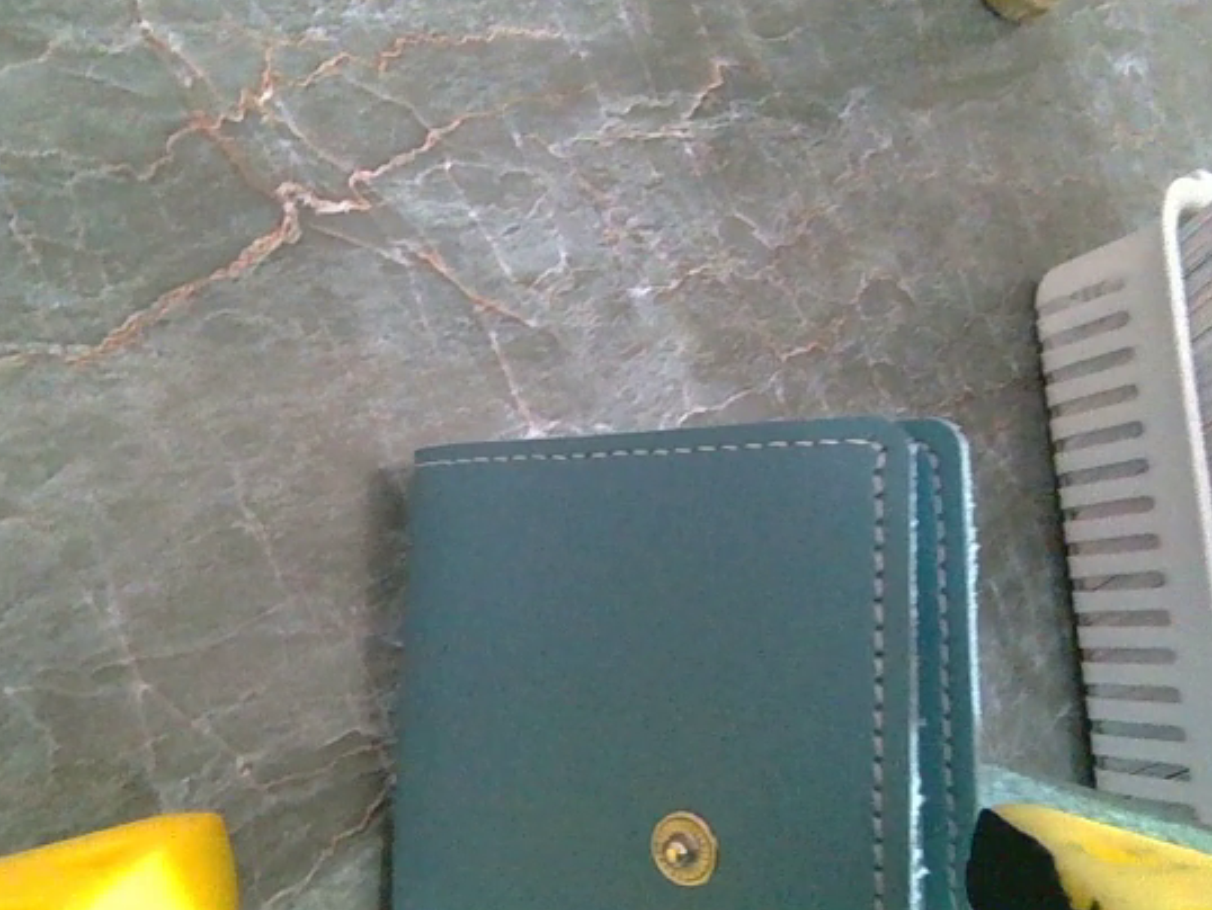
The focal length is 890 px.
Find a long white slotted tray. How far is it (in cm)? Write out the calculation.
Position in the image: (1138, 512)
Edges: (1131, 235), (1155, 798)
Span in the image = sqrt((1155 - 1131)^2 + (798 - 235)^2) = 564 px
Real span: about 14.4 cm
Depth = focal length * real span / span in the image = 890 * 14.4 / 564 = 22.7 cm
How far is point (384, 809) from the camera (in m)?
0.133
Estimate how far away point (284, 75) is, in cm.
13.8
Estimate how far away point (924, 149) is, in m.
0.234
